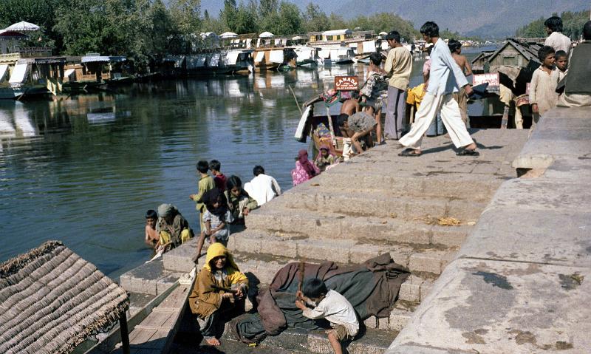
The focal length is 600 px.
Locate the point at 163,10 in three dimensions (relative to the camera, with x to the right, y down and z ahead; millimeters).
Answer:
(-12975, -16355, 59406)

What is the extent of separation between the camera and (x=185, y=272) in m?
6.57

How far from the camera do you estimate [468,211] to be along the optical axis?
6.09m

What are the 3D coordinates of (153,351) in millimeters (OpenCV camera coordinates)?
(-1205, 1478, 5117)

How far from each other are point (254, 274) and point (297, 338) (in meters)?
1.07

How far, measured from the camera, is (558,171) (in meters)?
4.18

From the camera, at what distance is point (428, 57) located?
754cm

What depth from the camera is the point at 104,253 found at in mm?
10039

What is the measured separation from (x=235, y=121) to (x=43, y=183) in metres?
11.5

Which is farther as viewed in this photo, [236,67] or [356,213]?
[236,67]

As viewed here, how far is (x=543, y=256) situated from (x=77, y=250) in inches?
353

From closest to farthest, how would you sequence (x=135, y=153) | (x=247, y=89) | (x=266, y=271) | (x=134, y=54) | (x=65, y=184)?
(x=266, y=271)
(x=65, y=184)
(x=135, y=153)
(x=247, y=89)
(x=134, y=54)

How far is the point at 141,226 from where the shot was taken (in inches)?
443

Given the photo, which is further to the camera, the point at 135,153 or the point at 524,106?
the point at 135,153

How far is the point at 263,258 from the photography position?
6336 millimetres

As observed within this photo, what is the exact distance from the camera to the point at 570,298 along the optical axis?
7.58 feet

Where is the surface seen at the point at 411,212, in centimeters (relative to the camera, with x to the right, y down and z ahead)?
(123, 37, 636)

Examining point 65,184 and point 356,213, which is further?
point 65,184

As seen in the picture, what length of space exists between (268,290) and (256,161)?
11180 mm

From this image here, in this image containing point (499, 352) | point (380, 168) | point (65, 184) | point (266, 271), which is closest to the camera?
point (499, 352)

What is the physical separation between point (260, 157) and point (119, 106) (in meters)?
20.2

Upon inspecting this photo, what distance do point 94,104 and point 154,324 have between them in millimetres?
33098

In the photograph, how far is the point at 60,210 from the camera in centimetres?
1250
